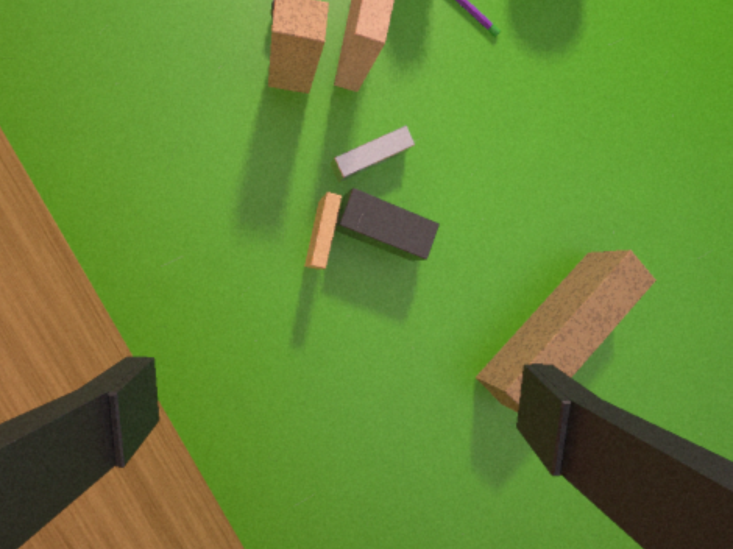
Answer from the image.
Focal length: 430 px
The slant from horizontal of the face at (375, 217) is 0 degrees.
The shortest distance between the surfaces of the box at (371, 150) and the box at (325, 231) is 23 millimeters.
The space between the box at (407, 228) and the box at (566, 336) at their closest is 137 millimeters.
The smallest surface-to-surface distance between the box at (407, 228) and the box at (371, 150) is 13 millimeters.
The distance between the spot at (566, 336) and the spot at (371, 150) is 257 millimeters.
